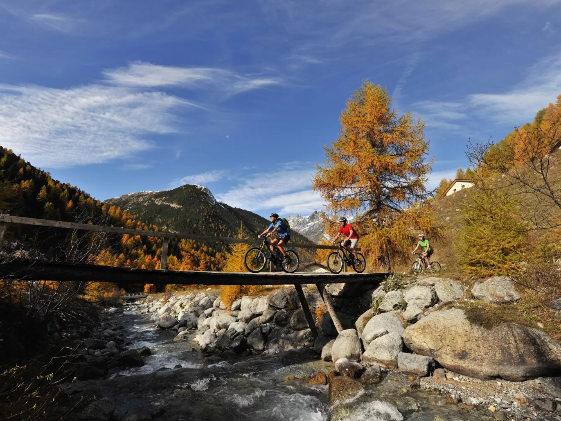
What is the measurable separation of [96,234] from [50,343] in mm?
4766

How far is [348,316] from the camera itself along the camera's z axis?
50.2 feet

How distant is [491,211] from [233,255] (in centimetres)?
1976

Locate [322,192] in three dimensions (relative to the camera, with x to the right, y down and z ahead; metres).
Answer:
(2.61, -1.13, 18.33)

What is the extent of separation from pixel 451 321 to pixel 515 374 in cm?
209

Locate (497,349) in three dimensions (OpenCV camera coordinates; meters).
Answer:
(6.13, 3.94, 8.52)

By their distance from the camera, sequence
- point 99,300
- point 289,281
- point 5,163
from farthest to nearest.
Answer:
point 5,163 → point 99,300 → point 289,281

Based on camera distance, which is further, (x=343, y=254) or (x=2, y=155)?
(x=2, y=155)

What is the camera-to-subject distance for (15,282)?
12239 millimetres

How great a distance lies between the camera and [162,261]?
27.7ft

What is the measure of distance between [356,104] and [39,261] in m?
18.1

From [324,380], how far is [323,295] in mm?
3947

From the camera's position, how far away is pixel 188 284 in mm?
8798

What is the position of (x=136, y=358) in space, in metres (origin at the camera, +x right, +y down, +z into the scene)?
(-6.65, 6.83, 13.36)

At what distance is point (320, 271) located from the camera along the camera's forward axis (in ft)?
54.5

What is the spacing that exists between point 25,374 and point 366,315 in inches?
488

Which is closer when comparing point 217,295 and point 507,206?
point 507,206

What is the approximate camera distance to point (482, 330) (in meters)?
9.13

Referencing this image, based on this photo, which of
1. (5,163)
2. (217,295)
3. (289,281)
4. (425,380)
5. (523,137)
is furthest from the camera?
(5,163)

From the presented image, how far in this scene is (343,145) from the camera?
60.0 ft

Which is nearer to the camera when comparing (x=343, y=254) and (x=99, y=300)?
(x=343, y=254)

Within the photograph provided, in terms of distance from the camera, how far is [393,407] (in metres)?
7.65

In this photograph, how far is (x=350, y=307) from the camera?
1633 centimetres
